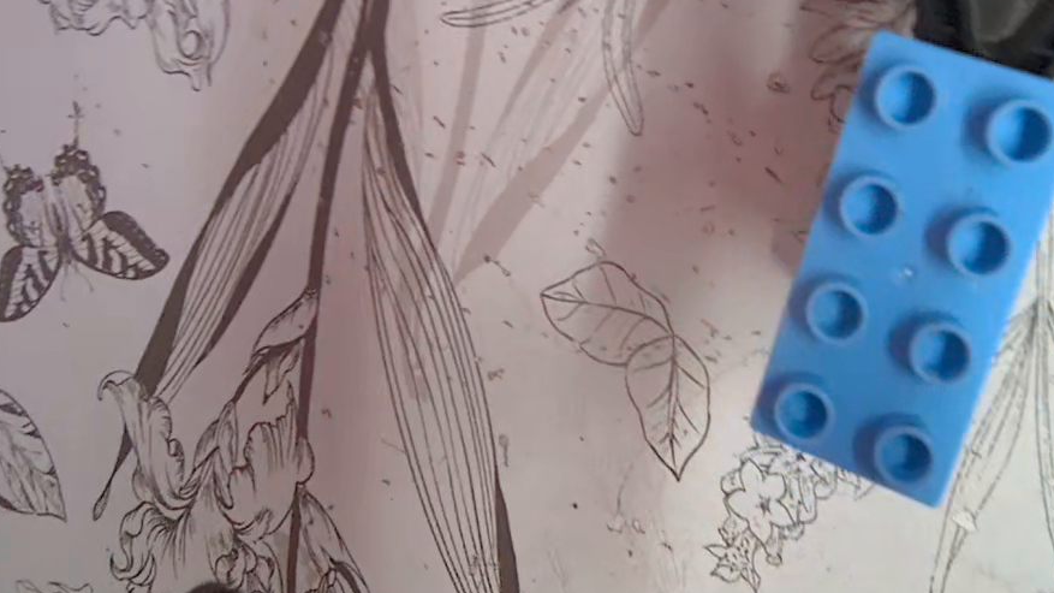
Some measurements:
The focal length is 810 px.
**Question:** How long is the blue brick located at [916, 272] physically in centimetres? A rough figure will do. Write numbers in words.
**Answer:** six centimetres

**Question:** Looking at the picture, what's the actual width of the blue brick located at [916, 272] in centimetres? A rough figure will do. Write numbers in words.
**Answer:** three centimetres

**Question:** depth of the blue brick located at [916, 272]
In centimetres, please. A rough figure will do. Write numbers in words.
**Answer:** twelve centimetres

